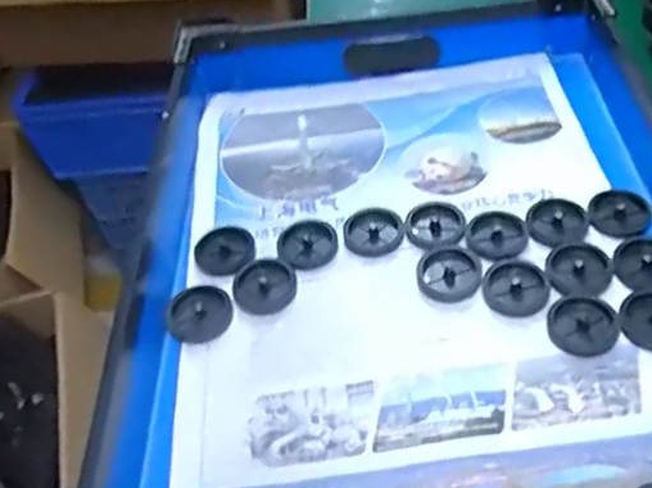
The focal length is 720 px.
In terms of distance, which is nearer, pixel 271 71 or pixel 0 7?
pixel 271 71

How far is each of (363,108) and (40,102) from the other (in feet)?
2.487

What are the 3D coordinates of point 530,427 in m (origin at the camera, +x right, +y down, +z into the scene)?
(0.145, 0.128, 0.501)

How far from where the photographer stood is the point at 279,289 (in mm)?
613

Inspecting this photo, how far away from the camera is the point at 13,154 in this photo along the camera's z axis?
137.7 centimetres

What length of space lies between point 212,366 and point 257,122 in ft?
0.967

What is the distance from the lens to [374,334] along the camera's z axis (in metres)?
0.570

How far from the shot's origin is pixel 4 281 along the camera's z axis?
1205 millimetres

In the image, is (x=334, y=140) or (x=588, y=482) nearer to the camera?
(x=588, y=482)

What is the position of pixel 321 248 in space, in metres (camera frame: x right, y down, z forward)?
(-0.002, 0.003, 0.637)

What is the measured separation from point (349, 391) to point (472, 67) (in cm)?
41.5

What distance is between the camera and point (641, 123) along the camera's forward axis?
0.641 m

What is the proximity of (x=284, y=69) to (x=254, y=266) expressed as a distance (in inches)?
10.54

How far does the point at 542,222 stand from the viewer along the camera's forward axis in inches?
24.41

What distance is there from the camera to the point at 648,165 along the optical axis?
0.616 meters

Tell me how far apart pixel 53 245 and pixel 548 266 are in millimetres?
1106

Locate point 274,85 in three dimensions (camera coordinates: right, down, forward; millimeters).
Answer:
(-56, -178, 800)

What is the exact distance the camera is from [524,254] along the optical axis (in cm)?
60.1

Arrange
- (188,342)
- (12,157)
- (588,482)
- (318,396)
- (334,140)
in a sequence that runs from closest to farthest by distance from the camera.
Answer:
(588,482) → (318,396) → (188,342) → (334,140) → (12,157)

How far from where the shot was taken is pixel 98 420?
0.480 m

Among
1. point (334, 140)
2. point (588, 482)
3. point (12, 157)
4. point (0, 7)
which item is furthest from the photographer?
point (12, 157)

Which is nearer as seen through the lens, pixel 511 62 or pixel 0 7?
pixel 511 62

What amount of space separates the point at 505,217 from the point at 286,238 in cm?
19.6
